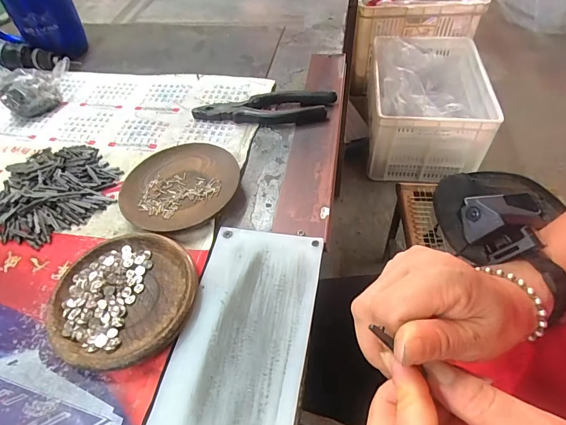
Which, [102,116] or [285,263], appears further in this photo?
[102,116]

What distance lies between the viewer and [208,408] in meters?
0.24

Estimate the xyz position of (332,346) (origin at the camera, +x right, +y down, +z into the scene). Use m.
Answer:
(0.100, 0.274, 0.751)

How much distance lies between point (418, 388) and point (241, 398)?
11.9 centimetres

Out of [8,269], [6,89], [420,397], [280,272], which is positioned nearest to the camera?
[420,397]

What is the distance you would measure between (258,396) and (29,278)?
23.2cm

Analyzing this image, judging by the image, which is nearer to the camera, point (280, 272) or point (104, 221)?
point (280, 272)

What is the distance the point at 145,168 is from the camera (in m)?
0.39

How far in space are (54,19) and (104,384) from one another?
54.3 centimetres

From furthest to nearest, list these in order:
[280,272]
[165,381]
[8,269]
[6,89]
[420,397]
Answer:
[6,89] > [8,269] > [280,272] > [165,381] > [420,397]

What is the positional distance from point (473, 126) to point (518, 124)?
0.55 meters

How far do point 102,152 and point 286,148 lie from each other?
8.47 inches

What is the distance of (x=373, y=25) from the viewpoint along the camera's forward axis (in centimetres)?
135.5

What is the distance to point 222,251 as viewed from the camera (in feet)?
1.04

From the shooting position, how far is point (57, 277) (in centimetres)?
32.2

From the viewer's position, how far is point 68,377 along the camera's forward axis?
0.869 feet

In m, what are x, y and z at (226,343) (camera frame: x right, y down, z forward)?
(-0.040, 0.094, 0.264)

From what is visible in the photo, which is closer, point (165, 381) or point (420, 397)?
point (420, 397)

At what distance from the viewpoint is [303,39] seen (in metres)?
0.57

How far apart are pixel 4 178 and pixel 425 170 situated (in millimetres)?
1110

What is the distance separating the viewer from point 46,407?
0.25 metres

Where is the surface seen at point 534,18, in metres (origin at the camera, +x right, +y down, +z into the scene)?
(1.296, -0.995, 1.892)

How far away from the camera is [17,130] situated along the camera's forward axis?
0.47 m
